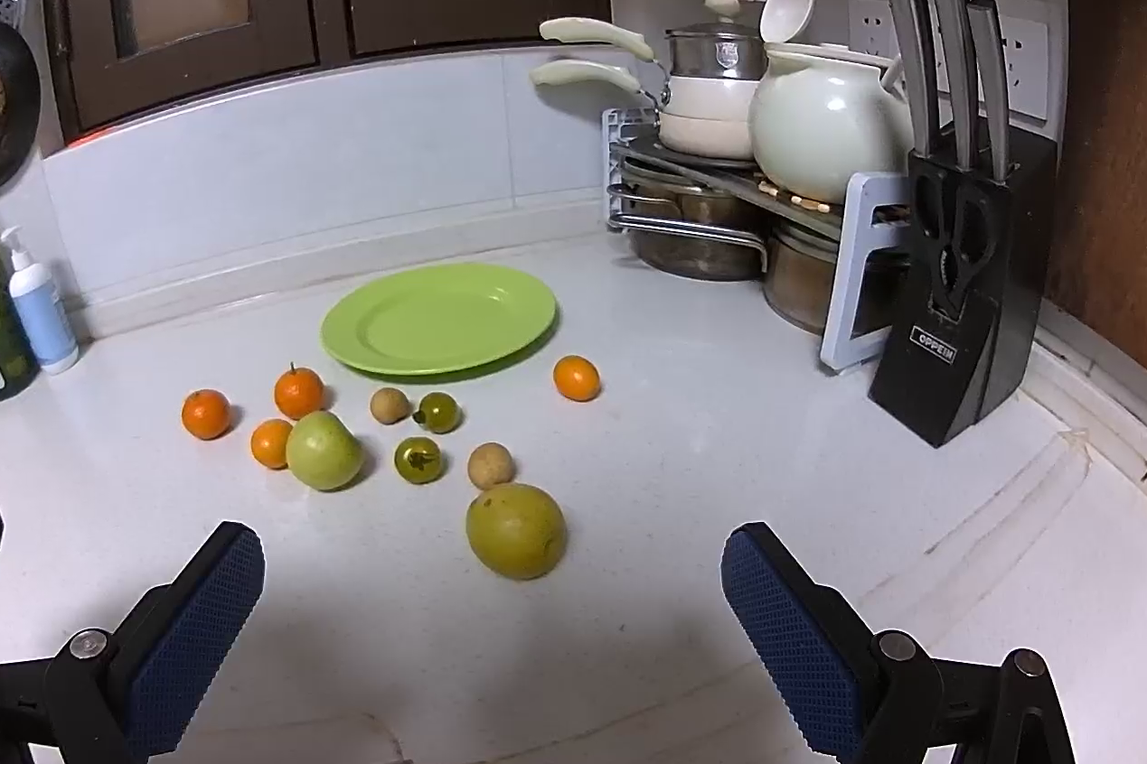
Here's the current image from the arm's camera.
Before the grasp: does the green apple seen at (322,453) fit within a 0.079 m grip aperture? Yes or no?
yes
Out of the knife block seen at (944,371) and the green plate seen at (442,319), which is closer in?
the knife block
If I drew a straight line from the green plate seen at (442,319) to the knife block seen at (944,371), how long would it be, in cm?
~44 cm
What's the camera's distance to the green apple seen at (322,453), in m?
~0.32 m
